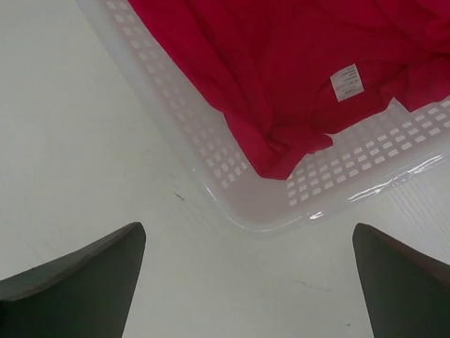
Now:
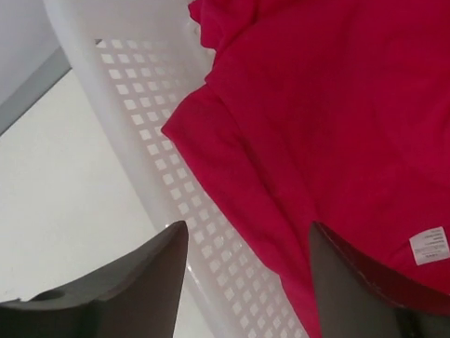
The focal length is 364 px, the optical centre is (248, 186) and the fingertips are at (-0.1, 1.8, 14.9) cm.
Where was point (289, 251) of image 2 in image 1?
[230, 91]
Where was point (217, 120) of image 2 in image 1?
out of view
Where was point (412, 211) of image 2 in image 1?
[330, 53]
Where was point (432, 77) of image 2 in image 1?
out of view
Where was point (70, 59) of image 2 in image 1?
out of view
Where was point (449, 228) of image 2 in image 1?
[360, 64]
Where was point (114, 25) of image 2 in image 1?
out of view
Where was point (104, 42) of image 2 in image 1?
out of view
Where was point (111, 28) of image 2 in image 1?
out of view
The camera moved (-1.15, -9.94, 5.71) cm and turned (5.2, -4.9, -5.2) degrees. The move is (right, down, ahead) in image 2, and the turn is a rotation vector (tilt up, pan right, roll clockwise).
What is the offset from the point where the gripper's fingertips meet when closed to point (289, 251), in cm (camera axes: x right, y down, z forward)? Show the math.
Match in image 1: (230, 91)
Lens distortion: small
With the camera's turn undone = (230, 91) rotated by (-5.2, 4.9, 5.2) degrees = (268, 126)
Parallax in y = 126 - 251 = -125 px
Pixels from centre = 126 - 186 = -60 px
Depth = (focal length · move down - pixels from centre · move ahead) / parallax = (364 · (-9.94) - (-60) · 5.71) / (-125) = (-3618.16 - (-342.6)) / (-125) = -3275.56 / (-125) = 26.2 cm
Right of the camera = (x - centre x) · depth / focal length = (289 - 248) · 26.2 / 364 = 3.0 cm
Down from the camera = (y - centre y) · depth / focal length = (251 - 186) · 26.2 / 364 = 4.7 cm
Offset = (right, down, depth) - fingertips = (3.0, 4.7, 26.2) - (-0.1, 1.8, 14.9) = (3.1, 2.9, 11.3) cm
Would the fingertips close on that exact spot? no
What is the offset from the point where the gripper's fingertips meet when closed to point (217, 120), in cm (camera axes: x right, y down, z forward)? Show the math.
Match in image 1: out of view, so can't triangulate
Estimated depth ≈ 23.9 cm
Right of the camera = (x - centre x) · depth / focal length = (217 - 248) · 23.9 / 364 = -2.0 cm
Down from the camera = (y - centre y) · depth / focal length = (120 - 186) · 23.9 / 364 = -4.3 cm
Offset = (right, down, depth) - fingertips = (-2.0, -4.3, 23.9) - (-0.1, 1.8, 14.9) = (-1.9, -6.1, 9.0) cm
Would the fingertips close on that exact spot? no
